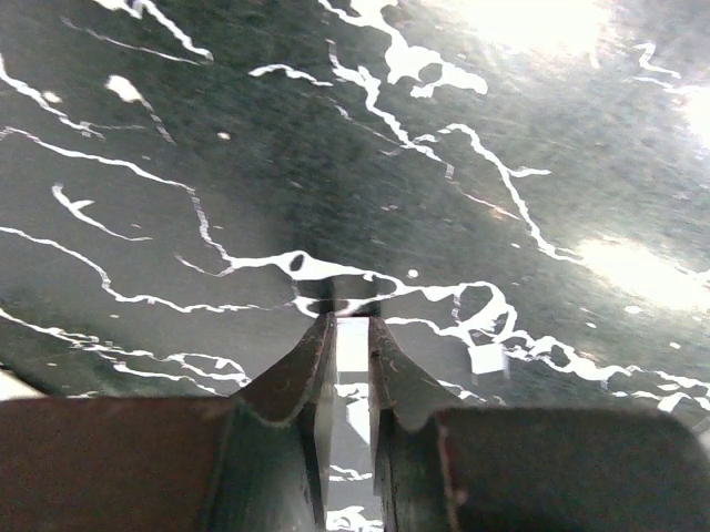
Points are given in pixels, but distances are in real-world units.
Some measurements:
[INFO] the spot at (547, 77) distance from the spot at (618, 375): 12.6 centimeters
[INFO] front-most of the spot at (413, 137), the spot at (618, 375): The spot at (413, 137)
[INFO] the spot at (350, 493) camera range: 21.1 centimeters
